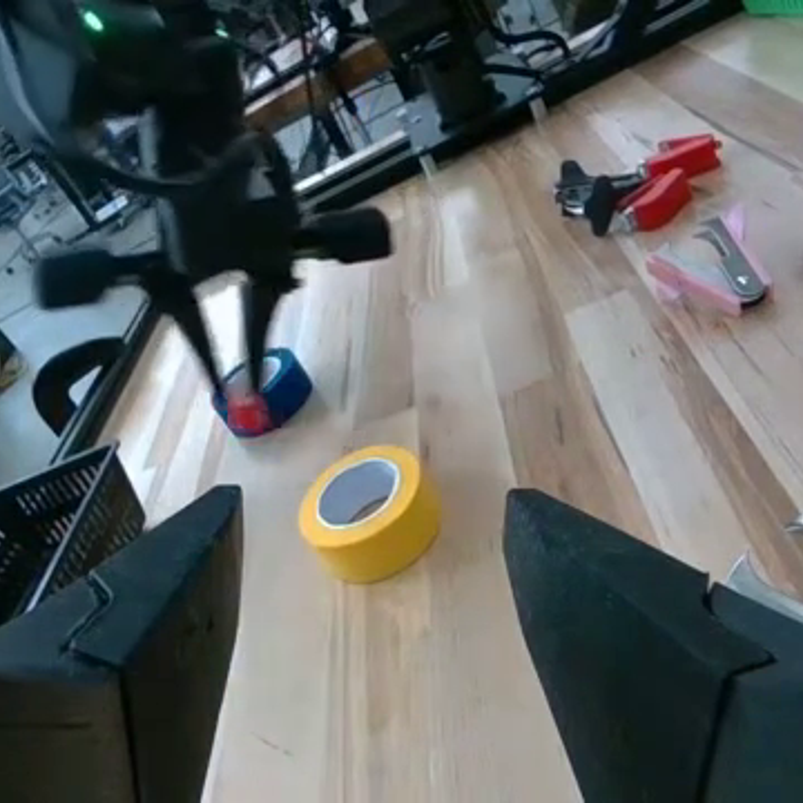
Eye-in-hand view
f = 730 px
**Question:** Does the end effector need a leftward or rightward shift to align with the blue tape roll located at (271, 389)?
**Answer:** left

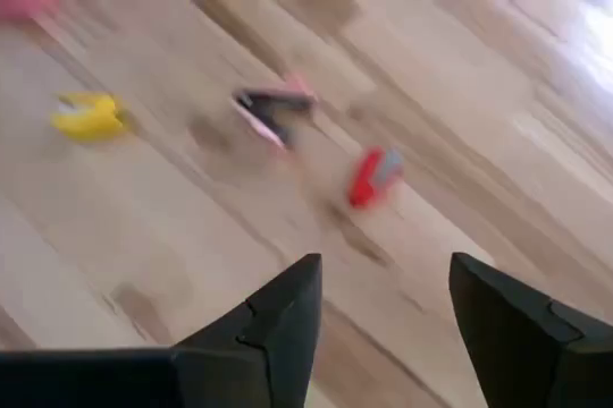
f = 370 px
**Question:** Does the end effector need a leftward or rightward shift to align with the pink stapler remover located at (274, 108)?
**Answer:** left

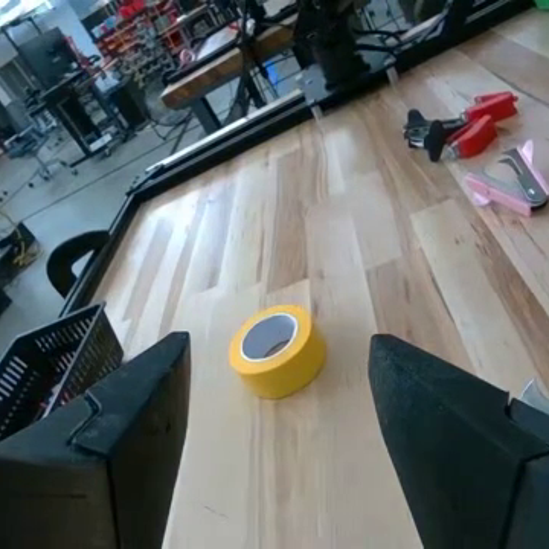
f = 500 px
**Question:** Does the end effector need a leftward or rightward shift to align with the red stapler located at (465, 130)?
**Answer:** right

